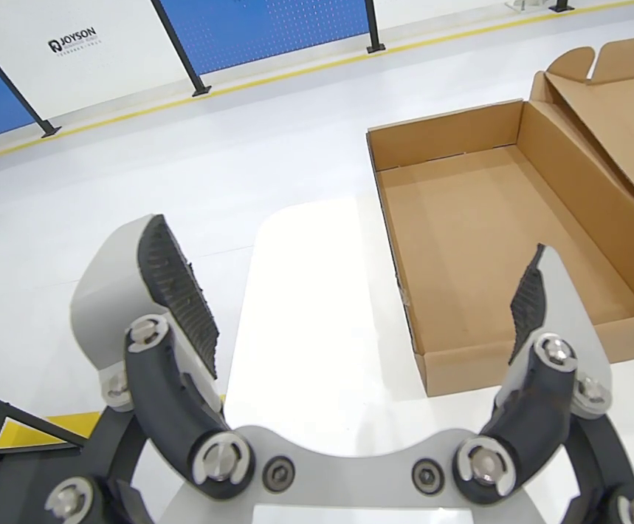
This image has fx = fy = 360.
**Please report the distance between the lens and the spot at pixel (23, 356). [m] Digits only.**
1.40

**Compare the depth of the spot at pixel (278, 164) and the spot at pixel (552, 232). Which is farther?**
spot at pixel (278, 164)

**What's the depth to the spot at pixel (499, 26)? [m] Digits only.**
2.33

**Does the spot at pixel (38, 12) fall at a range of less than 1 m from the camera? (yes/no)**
No

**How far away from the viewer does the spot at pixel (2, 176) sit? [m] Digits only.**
2.53

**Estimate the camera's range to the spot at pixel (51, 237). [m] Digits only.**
1.88

